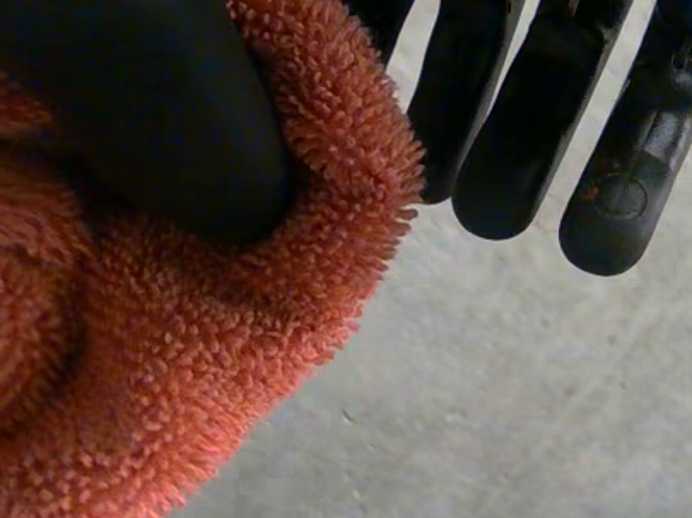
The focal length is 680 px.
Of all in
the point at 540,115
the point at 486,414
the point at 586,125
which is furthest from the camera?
the point at 486,414

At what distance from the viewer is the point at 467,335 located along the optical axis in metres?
0.646

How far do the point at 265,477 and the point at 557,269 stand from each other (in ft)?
1.138

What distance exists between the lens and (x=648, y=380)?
0.735 metres

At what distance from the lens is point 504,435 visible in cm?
71.3

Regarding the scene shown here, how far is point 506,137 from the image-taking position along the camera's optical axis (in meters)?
0.142

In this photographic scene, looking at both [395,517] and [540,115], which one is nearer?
[540,115]

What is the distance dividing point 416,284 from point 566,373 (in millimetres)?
216

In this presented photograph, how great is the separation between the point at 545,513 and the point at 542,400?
173mm

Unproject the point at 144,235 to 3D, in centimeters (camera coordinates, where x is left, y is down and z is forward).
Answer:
(2.8, -0.3, 9.7)

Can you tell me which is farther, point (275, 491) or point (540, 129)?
point (275, 491)

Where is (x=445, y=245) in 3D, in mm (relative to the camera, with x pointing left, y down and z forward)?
(-89, -12, 597)

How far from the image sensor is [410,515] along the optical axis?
0.730m

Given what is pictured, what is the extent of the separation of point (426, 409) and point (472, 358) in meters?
0.070

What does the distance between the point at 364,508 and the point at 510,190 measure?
0.629 meters

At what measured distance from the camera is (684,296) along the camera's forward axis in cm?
69.5

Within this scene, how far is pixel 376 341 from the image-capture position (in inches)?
24.51

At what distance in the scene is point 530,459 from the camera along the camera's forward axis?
0.739 metres

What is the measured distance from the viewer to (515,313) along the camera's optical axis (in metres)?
0.648

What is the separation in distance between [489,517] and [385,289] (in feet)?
1.119

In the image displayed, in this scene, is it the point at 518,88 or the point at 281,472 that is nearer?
the point at 518,88

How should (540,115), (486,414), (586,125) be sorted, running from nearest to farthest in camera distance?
(540,115) → (586,125) → (486,414)

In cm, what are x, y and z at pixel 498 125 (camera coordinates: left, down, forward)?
(-3.3, -2.9, 14.3)
